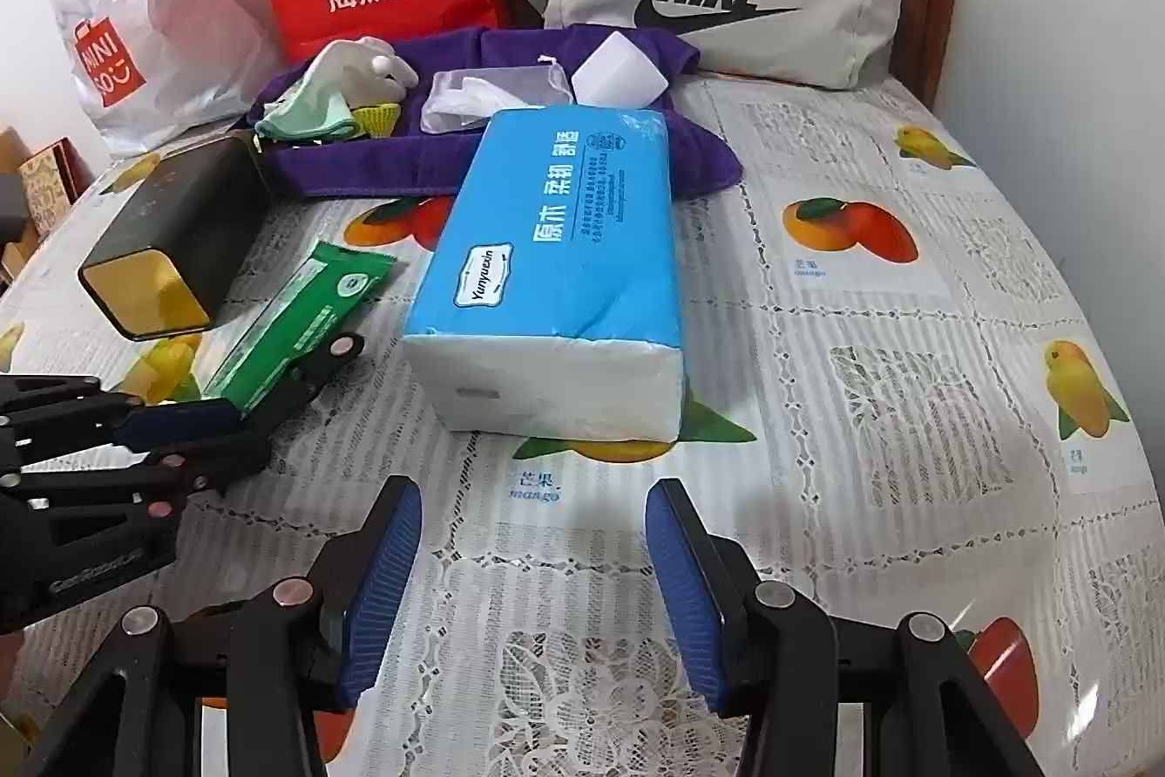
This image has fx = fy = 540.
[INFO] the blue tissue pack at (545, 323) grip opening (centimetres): 8
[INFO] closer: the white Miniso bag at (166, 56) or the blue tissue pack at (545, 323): blue tissue pack
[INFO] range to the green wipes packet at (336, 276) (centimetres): 27
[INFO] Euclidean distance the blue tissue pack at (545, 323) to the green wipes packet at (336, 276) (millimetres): 154
